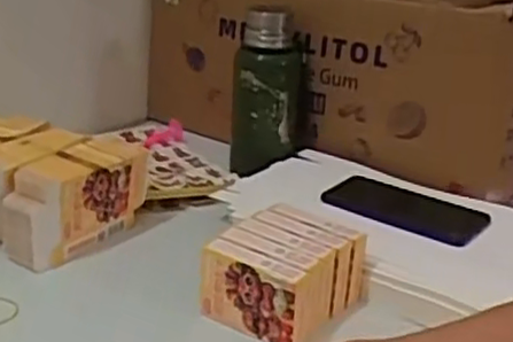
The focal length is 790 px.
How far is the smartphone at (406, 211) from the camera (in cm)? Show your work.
Edge pixels: (329, 188), (480, 233)
Real size parallel to the image plane ≈ 15.8 cm
Size in the image = √((480 − 329)² + (233 − 188)²) = 158 px
Depth = focal length × real size ÷ size in the image = 790 × 15.8 ÷ 158 = 79.0 cm
